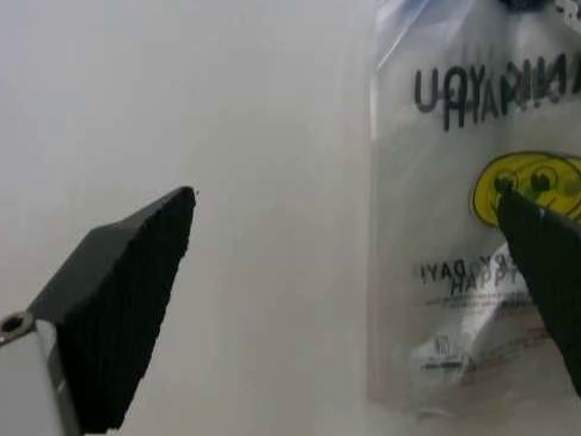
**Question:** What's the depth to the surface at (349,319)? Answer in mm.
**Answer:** 438

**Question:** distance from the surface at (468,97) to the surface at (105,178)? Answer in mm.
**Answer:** 356

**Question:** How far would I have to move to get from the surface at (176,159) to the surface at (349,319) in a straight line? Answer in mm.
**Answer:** 227

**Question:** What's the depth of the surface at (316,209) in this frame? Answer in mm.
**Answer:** 411

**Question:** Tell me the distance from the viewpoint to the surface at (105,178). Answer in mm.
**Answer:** 387

